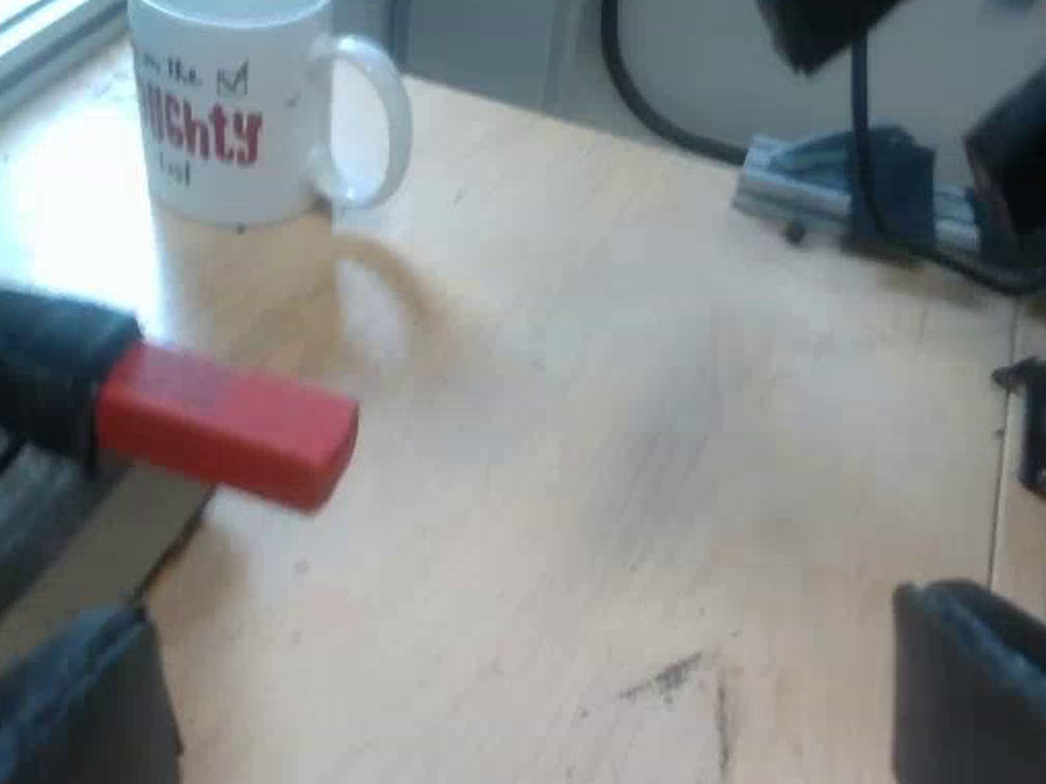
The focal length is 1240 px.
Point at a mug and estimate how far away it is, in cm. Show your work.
Location: (239, 79)
Endpoints: (138, 89), (390, 60)
Size in the image = √((390 - 138)² + (89 - 60)²) = 254 px
True size ≈ 10.3 cm
Distance = focal length × true size / size in the image = 1240 × 10.3 / 254 = 50.3 cm
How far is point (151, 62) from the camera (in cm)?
49.4
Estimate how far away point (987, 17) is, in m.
1.304
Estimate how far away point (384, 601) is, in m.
0.393
